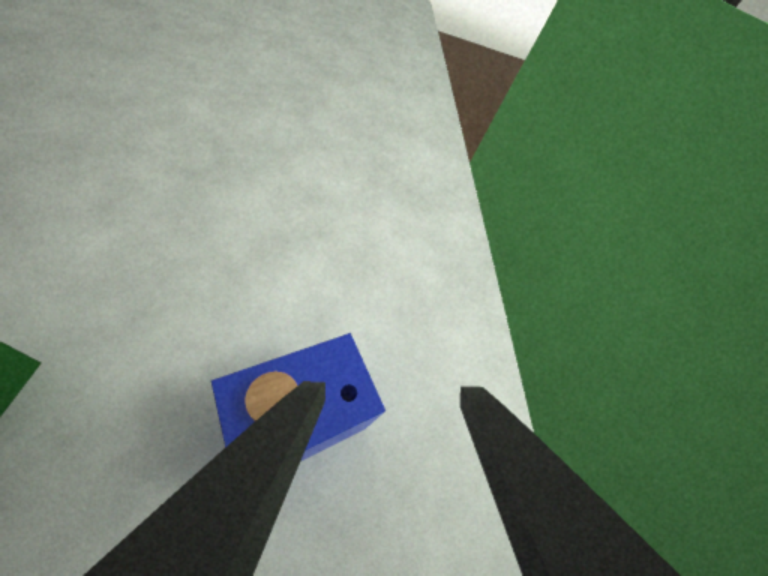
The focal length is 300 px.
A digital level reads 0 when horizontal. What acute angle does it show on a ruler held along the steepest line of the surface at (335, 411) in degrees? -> 0°
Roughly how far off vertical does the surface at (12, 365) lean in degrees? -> 0°
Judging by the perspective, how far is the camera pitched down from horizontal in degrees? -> 53°
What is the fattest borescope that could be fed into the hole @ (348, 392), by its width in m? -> 0.009 metres
